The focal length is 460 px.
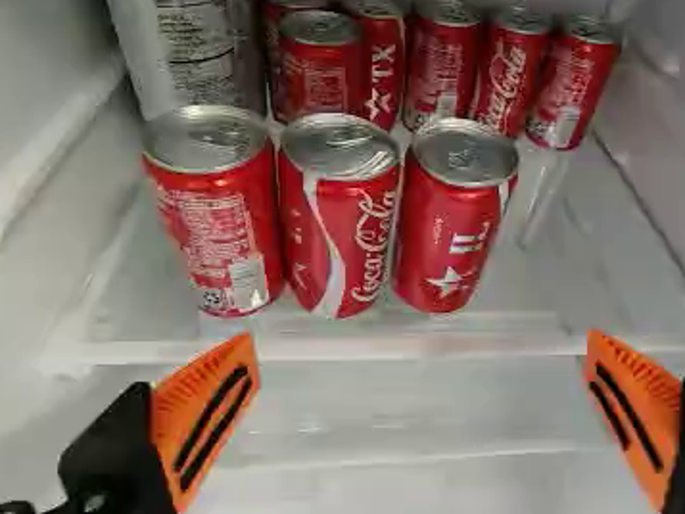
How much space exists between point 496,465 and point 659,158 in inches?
16.40

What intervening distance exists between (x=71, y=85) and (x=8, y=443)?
0.181 meters

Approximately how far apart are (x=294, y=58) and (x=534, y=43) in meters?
0.186

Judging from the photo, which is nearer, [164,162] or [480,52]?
[164,162]

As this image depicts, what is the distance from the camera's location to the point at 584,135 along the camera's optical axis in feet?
1.276

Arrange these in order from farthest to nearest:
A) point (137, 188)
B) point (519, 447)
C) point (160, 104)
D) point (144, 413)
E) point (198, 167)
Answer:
point (519, 447) → point (137, 188) → point (160, 104) → point (198, 167) → point (144, 413)

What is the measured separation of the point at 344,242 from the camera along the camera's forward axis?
8.93 inches

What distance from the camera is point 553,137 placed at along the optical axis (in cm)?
38.7

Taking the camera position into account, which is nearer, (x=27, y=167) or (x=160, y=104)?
(x=27, y=167)

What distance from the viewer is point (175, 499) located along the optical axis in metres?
0.145

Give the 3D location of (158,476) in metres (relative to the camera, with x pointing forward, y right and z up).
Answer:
(0.138, -0.050, -0.061)

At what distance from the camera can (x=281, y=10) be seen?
1.097 ft

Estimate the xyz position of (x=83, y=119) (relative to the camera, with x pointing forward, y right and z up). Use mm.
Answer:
(275, -139, 75)

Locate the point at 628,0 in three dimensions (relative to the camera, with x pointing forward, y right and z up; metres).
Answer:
(0.346, 0.240, 0.217)

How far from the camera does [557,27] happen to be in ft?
1.156

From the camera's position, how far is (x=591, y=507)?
42.1cm

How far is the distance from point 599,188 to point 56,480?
0.449 meters

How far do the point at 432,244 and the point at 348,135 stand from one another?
6.9 centimetres

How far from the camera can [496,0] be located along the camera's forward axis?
36.2 cm

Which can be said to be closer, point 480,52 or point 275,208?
point 275,208

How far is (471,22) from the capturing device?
1.111ft

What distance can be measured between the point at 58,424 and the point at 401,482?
403 mm

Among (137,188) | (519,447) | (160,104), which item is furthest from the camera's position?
(519,447)
